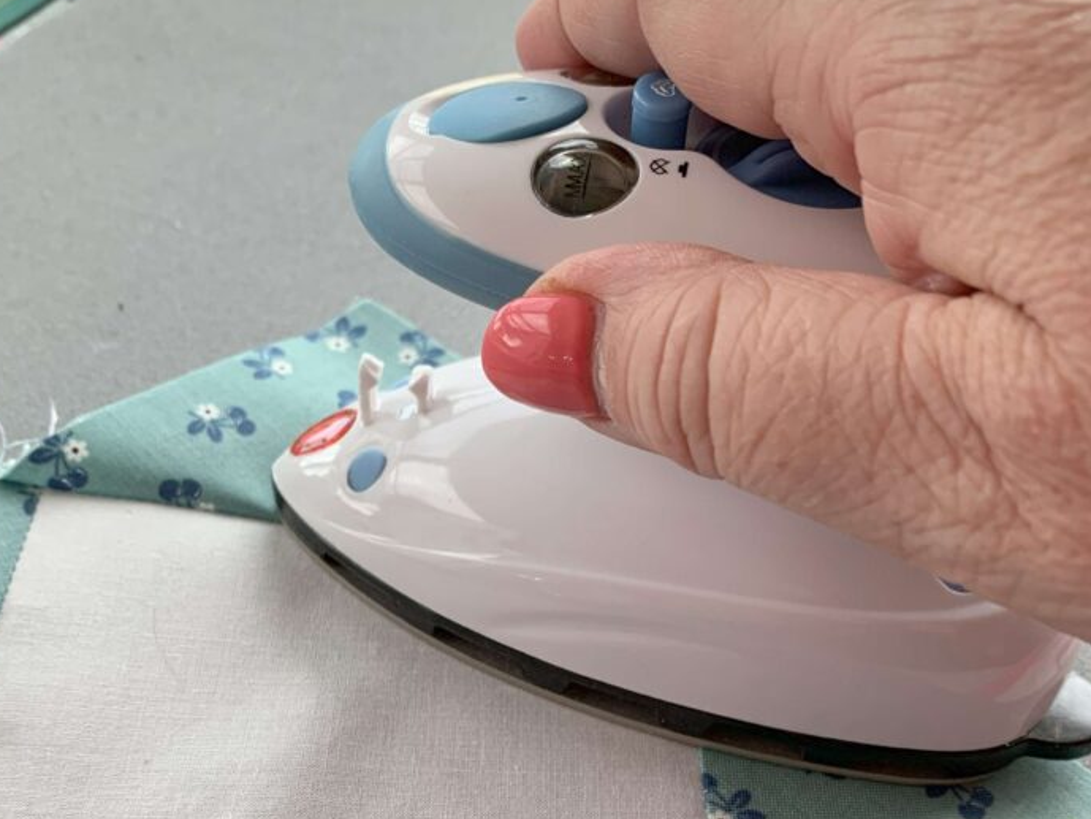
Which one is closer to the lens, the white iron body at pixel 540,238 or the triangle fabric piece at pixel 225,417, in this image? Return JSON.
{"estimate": "white iron body"}
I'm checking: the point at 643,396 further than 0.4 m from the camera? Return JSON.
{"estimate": false}
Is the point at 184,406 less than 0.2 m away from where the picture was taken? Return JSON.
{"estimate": false}
